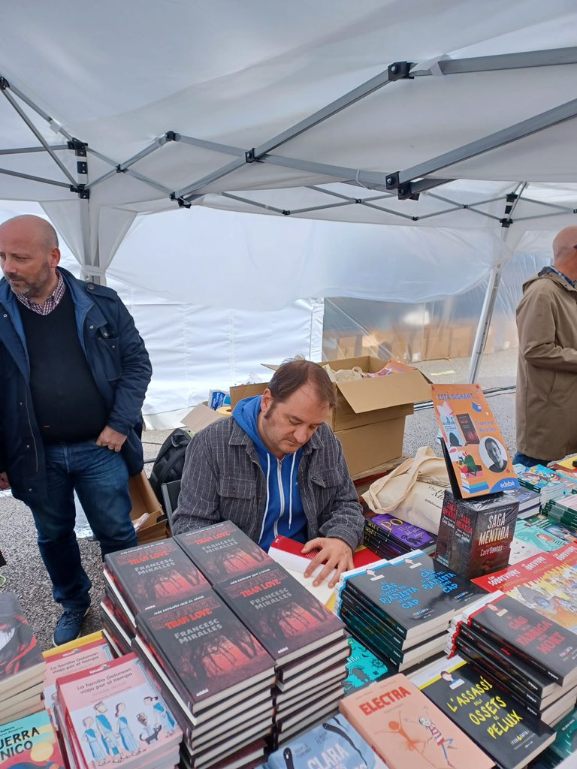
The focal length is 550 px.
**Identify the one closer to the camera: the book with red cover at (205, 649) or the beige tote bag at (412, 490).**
the book with red cover

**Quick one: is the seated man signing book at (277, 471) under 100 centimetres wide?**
yep

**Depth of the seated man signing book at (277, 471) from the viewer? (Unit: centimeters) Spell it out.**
one hundred forty-nine centimetres

